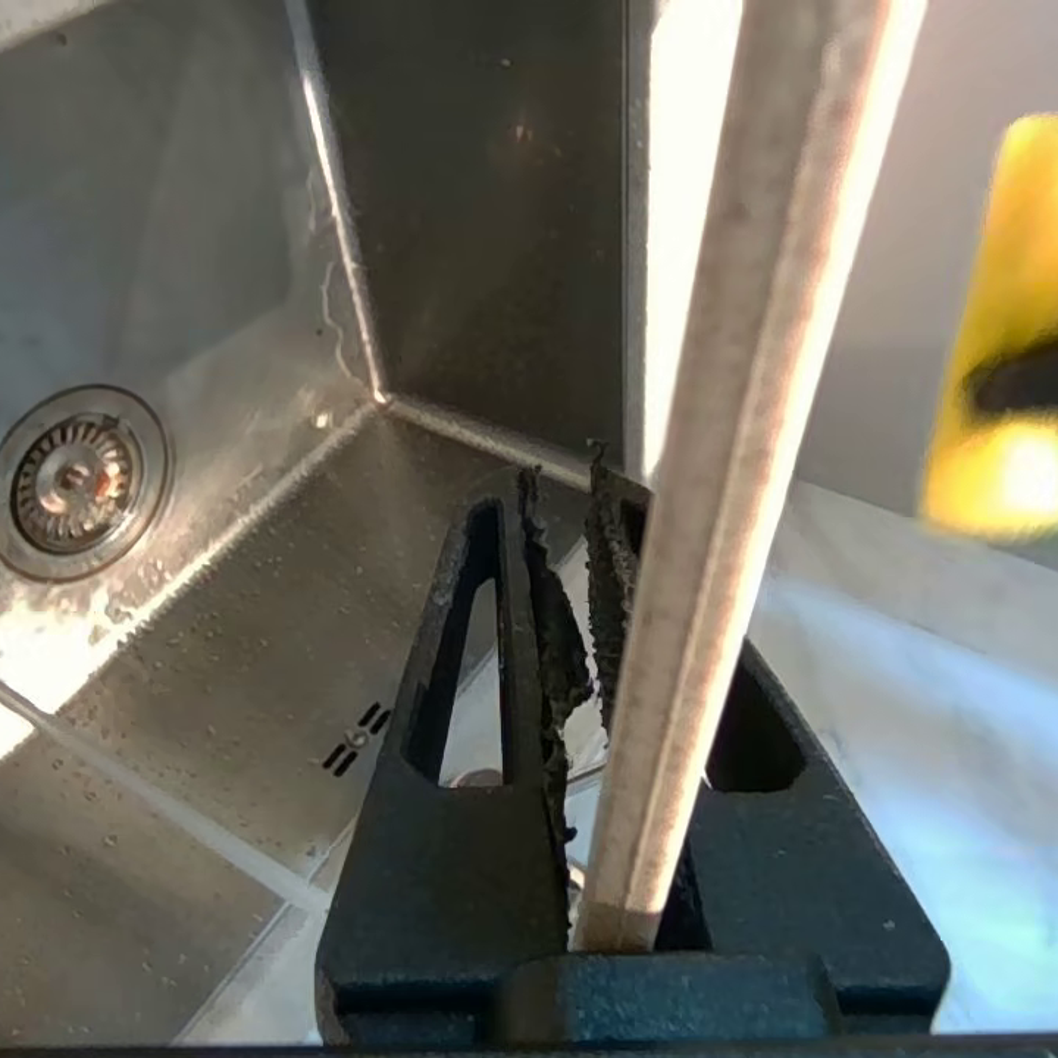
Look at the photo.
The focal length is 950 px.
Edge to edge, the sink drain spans 113 millimeters.
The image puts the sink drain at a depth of 527 millimeters.
